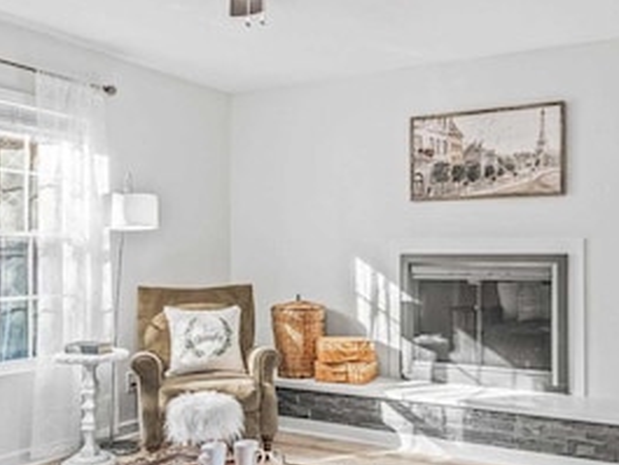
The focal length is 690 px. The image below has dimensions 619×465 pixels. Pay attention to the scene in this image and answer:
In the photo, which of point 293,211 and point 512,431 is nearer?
point 512,431

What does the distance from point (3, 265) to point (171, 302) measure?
3.25 ft

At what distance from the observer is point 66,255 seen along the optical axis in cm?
418

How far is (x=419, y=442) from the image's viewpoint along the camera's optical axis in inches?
161

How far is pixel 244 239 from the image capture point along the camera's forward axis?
5495 millimetres

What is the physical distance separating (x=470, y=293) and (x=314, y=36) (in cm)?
187

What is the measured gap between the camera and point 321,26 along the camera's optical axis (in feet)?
12.9

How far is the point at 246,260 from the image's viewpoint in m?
5.47

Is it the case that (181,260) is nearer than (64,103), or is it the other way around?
(64,103)

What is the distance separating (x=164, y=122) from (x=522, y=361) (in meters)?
2.94

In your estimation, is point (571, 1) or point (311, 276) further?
point (311, 276)

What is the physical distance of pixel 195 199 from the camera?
17.2ft

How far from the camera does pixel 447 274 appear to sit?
4.47m

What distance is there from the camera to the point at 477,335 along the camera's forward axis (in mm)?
4340

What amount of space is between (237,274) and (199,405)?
1.94m

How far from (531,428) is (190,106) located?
330 centimetres

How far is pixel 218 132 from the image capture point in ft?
18.0

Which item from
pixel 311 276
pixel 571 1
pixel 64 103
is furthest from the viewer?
pixel 311 276

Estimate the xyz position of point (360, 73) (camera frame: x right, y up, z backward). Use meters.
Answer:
(0.39, 1.11, -4.89)

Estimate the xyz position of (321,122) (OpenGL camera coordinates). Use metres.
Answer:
(0.11, 0.80, -5.12)

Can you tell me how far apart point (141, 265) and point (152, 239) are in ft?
0.67

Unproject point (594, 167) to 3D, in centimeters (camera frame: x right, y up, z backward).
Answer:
(172, 39, -399)

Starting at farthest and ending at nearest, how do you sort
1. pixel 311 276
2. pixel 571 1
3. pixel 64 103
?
pixel 311 276 → pixel 64 103 → pixel 571 1
